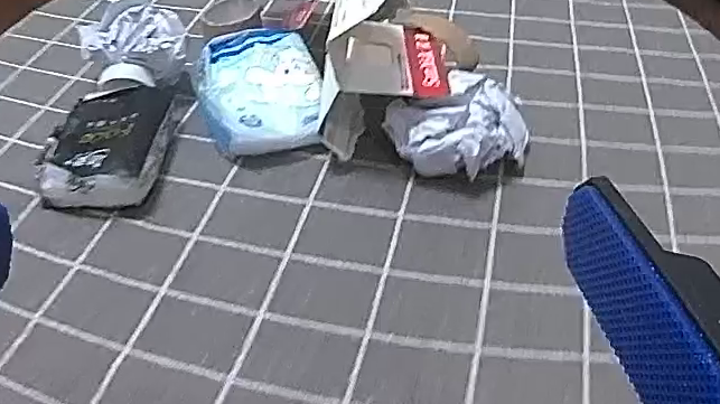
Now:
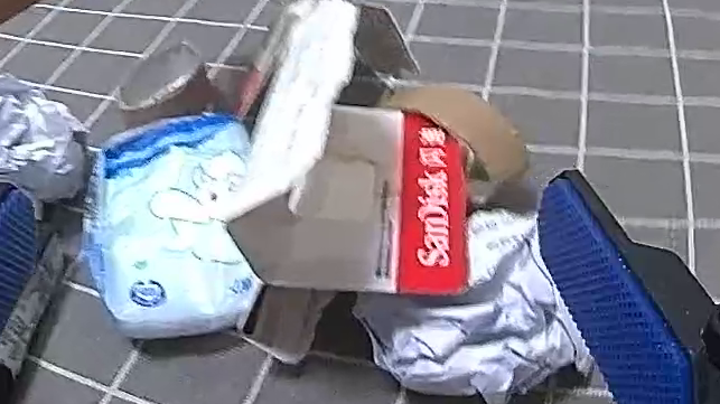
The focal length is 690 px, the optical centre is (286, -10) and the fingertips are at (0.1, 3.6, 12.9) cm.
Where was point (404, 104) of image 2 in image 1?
[404, 22]
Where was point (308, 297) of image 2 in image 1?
[357, 114]
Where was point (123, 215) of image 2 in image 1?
[226, 82]
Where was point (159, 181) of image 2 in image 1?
[249, 63]
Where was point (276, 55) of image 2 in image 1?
out of view
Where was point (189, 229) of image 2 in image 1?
[271, 90]
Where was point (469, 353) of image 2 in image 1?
[454, 134]
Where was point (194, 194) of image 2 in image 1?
[273, 70]
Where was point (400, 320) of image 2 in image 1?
[412, 123]
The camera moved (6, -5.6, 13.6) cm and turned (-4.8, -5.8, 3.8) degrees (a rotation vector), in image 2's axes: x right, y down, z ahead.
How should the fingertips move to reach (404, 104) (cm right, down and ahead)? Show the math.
In image 1: (404, 22)
Lens distortion: small
With the camera's turn undone = (404, 22) rotated by (4.8, 5.8, -3.8) degrees = (477, -46)
Disparity in y = -46 - 104 = -150 px
Pixels from centre = -46 - (-10) = -36 px
Depth = (focal length · move down - pixels from centre · move ahead) / disparity = (690 · (-5.6) - (-36) · 13.6) / (-150) = (-3864 - (-489.6)) / (-150) = -3374.4 / (-150) = 22.5 cm
Right of the camera = (x - centre x) · depth / focal length = (404 - 286) · 22.5 / 690 = 3.8 cm
Down from the camera = (y - centre y) · depth / focal length = (104 - (-10)) · 22.5 / 690 = 3.7 cm
Offset = (right, down, depth) - fingertips = (3.8, 3.7, 22.5) - (0.1, 3.6, 12.9) = (3.7, 0.1, 9.6) cm
Is that point where the fingertips would close? no
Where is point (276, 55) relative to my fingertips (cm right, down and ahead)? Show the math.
In image 1: out of view, so can't triangulate
Depth by eye ≈ 22.5 cm
Right of the camera = (x - centre x) · depth / focal length = (276 - 286) · 22.5 / 690 = -0.3 cm
Down from the camera = (y - centre y) · depth / focal length = (55 - (-10)) · 22.5 / 690 = 2.1 cm
Offset = (right, down, depth) - fingertips = (-0.3, 2.1, 22.5) - (0.1, 3.6, 12.9) = (-0.4, -1.5, 9.6) cm
Is that point where the fingertips would close? no
